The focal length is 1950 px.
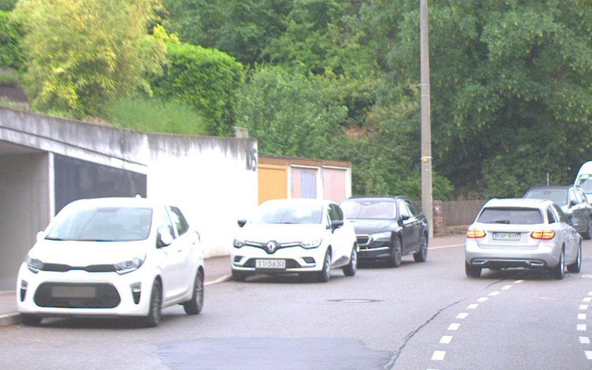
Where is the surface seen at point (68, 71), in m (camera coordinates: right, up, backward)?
(-4.83, 2.40, -41.31)

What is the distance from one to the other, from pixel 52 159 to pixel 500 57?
39.8 meters

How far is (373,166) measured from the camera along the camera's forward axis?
70488 mm

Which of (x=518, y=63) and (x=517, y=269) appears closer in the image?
(x=517, y=269)

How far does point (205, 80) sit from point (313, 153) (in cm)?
2009

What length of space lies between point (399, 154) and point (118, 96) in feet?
96.9

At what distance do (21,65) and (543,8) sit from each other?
30363 mm

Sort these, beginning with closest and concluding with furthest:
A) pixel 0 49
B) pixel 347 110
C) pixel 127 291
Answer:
pixel 127 291 → pixel 0 49 → pixel 347 110

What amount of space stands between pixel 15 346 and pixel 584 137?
53804 mm

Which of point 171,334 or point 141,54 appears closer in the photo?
point 171,334

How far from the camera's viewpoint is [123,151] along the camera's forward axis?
3603cm

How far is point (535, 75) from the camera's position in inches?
2671

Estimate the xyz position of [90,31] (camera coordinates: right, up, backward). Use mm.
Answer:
(-4394, 3258, -41630)

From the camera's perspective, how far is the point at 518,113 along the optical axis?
7093 cm

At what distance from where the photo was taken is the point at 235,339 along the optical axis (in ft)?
69.1

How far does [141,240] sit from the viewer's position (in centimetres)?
2206

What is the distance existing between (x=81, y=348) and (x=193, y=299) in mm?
3795

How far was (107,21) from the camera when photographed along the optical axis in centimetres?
4238

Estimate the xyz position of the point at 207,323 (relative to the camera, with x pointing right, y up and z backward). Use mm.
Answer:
(-1088, -1693, -24022)

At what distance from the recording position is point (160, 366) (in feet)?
58.6

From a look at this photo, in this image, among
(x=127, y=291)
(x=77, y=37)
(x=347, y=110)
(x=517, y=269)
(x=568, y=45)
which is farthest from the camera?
(x=568, y=45)

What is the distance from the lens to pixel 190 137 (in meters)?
40.2
